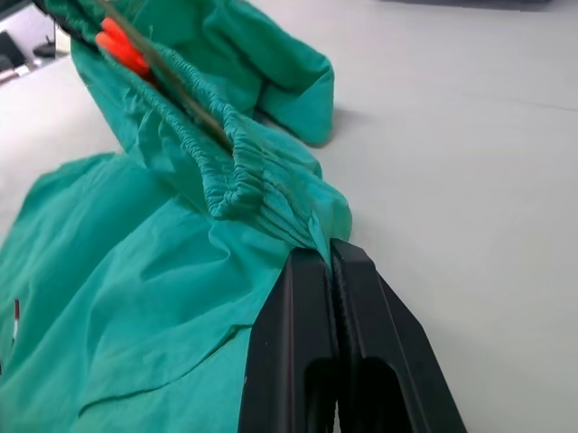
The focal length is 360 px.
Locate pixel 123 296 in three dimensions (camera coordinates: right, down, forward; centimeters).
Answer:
(-7.8, 3.9, 17.1)

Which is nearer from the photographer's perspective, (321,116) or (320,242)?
(320,242)

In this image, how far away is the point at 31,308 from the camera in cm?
19.3

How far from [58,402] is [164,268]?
7.4 centimetres

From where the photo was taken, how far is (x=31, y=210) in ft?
0.88

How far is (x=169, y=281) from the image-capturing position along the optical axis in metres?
0.17

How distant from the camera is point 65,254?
8.39 inches

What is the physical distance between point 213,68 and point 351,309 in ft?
0.81

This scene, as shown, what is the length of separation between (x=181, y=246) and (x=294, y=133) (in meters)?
0.14

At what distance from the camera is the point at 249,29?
256 mm

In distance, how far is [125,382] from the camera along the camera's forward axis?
143 millimetres

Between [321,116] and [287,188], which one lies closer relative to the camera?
[287,188]

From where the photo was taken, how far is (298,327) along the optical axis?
0.205 ft

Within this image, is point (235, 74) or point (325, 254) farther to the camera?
point (235, 74)

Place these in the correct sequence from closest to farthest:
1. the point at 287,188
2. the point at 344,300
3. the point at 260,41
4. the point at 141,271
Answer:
the point at 344,300
the point at 287,188
the point at 141,271
the point at 260,41

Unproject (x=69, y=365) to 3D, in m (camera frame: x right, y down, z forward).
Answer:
(-0.102, 0.071, 0.166)

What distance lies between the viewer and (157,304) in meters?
0.16

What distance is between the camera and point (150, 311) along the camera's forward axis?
163mm

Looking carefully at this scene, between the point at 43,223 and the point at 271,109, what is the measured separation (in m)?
0.19

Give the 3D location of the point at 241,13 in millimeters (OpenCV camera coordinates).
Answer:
(-30, -144, 251)

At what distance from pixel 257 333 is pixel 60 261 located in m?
0.20

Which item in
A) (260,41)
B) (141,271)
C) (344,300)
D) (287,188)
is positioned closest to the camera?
(344,300)

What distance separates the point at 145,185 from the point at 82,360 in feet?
0.35
